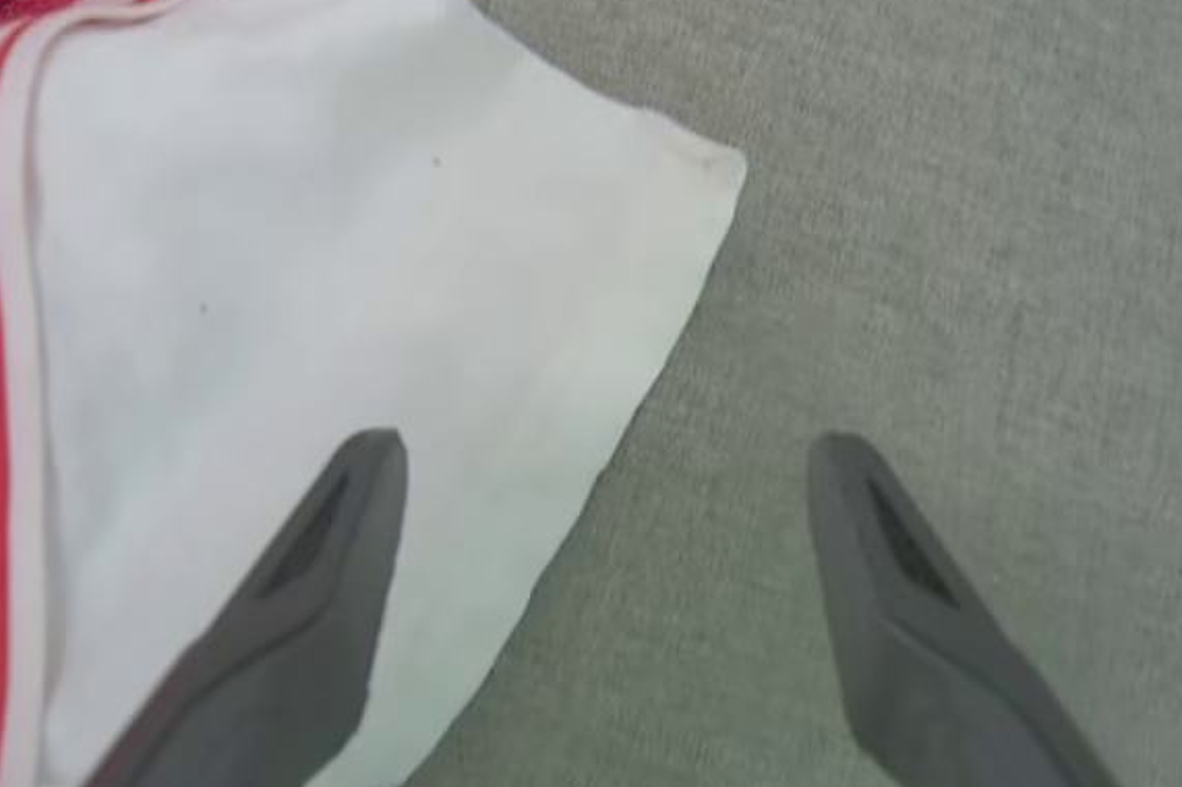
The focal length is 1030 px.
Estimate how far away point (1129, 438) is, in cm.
18.7
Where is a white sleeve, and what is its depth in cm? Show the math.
Location: (371, 235)
Edge pixels: (44, 377), (655, 377)
Span in the image = 655 − 44 = 611 px
Physical span ≈ 9.4 cm
Depth = focal length × physical span / span in the image = 1030 × 9.4 / 611 = 15.8 cm
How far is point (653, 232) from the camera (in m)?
0.180
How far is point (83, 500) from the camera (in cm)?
14.8
